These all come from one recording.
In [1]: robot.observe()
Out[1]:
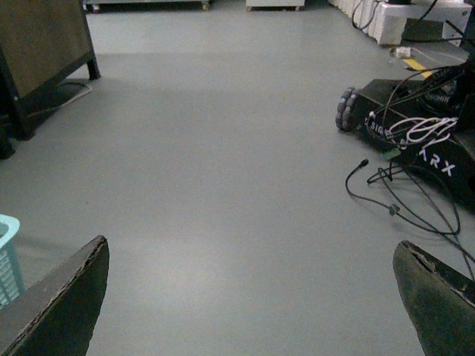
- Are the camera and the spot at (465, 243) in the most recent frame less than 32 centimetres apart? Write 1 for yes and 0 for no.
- 0
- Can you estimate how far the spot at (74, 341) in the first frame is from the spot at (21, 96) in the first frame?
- About 126.9 centimetres.
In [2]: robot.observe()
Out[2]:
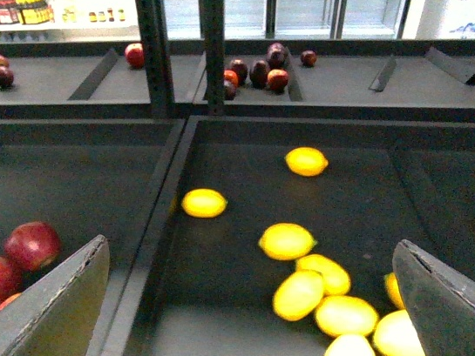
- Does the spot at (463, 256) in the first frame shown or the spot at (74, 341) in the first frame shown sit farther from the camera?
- The spot at (463, 256) in the first frame shown.
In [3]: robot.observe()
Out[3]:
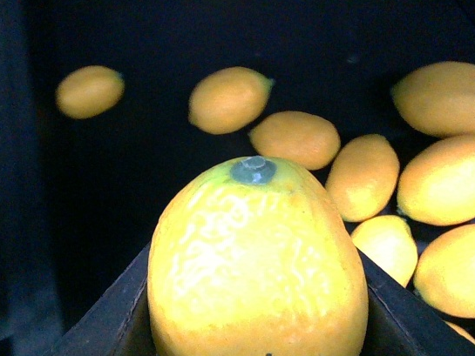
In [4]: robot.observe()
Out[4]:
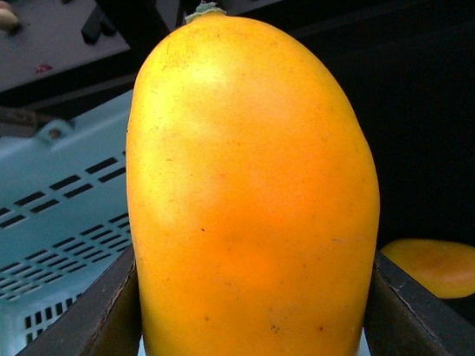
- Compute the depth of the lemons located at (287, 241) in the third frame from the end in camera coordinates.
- About 59.3 centimetres.
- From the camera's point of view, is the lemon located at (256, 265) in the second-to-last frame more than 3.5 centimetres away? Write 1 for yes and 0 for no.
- 1
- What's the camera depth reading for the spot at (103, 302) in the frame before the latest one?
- About 6.9 centimetres.
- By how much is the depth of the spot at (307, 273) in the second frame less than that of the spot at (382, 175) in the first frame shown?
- 47.3 centimetres.
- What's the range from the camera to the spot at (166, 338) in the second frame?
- About 49.7 centimetres.
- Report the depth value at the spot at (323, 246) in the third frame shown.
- About 7.0 centimetres.
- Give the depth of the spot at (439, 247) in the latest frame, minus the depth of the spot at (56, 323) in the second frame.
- 31.1 centimetres.
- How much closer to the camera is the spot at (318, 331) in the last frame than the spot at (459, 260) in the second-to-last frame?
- 18.4 centimetres.
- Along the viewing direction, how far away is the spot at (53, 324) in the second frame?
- About 7.0 centimetres.
